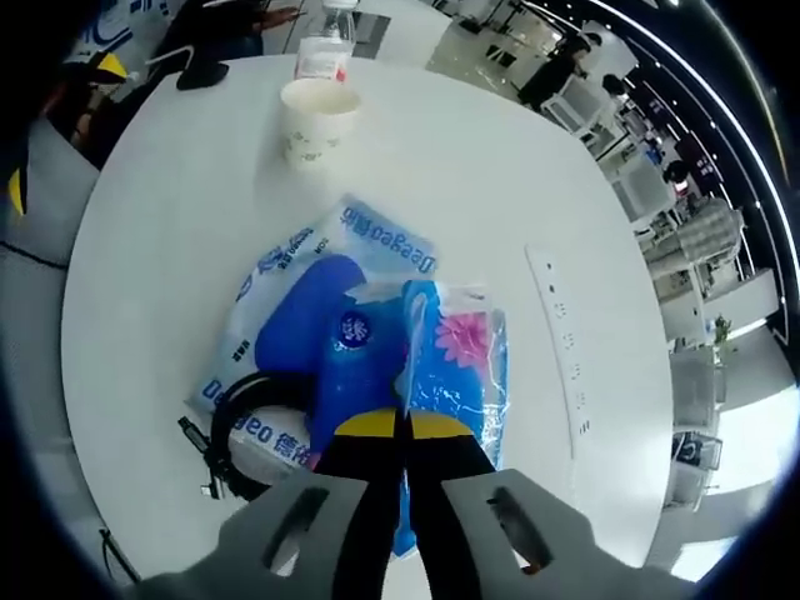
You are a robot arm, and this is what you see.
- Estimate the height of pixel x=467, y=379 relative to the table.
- 8.8 cm
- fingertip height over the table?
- 7.5 cm
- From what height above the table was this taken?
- 20.2 cm
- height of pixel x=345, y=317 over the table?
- 6.2 cm
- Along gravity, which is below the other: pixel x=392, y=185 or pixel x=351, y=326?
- Pixel x=392, y=185
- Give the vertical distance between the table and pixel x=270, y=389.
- 2.6 cm
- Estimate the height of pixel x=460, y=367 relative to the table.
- 8.9 cm
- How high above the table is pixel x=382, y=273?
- 1.5 cm
